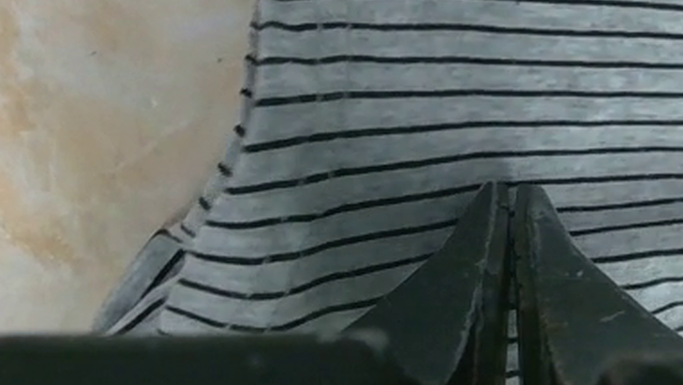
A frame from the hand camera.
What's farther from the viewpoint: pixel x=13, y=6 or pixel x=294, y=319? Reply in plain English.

Pixel x=294, y=319.

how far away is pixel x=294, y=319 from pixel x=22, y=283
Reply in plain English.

approx 4.7 cm

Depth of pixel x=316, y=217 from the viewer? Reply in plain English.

14.8 cm, roughly.

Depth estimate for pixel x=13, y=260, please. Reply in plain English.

Close to 15.0 cm.

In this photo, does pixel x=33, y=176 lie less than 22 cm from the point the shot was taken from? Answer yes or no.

yes

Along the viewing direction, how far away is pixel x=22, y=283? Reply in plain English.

That's 15.2 cm.

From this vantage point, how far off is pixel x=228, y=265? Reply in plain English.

Roughly 15.0 cm.

